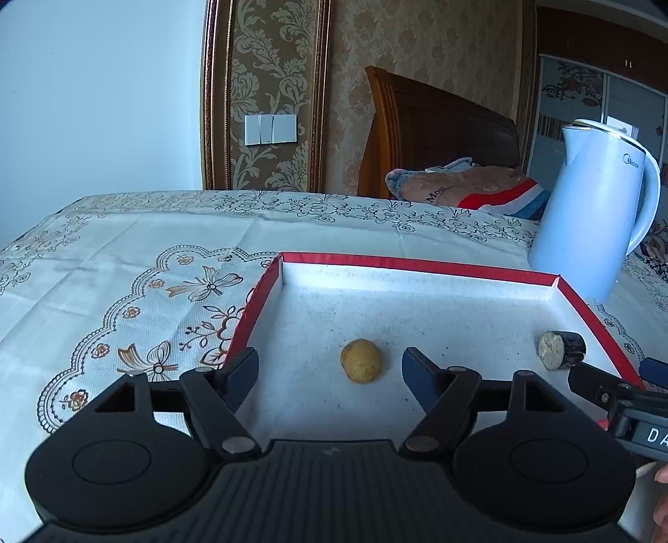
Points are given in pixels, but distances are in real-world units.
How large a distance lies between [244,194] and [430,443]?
55.6cm

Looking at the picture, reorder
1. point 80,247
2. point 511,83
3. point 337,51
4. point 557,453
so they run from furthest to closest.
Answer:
point 511,83 > point 337,51 > point 80,247 > point 557,453

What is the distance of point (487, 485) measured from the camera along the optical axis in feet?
0.144

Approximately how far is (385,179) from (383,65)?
50.3 centimetres

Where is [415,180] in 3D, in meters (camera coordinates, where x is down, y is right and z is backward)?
(-0.347, 0.300, -1.050)

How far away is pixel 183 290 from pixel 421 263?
23.6 centimetres

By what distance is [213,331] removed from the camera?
0.240 m

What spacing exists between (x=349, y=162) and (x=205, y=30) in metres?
0.734

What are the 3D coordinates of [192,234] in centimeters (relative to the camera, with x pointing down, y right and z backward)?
(-6.0, -18.8, -39.5)

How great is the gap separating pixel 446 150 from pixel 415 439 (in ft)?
5.060

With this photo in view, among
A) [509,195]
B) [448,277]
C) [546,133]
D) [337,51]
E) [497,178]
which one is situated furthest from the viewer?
[546,133]

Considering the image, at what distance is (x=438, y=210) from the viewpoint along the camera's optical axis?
0.552m

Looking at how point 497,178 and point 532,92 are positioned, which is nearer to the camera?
point 497,178

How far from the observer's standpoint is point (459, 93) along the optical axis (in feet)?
4.794

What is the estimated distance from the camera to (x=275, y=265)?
27.1cm

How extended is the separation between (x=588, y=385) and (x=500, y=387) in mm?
102

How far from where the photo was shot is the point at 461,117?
1403 mm

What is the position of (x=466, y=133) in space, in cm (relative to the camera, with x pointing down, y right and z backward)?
(-78.7, 73.6, -146.0)

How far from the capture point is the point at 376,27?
93.2cm

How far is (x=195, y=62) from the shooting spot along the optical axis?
612mm

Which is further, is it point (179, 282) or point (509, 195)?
point (509, 195)

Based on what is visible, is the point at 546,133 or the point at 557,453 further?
the point at 546,133

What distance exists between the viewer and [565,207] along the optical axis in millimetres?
316
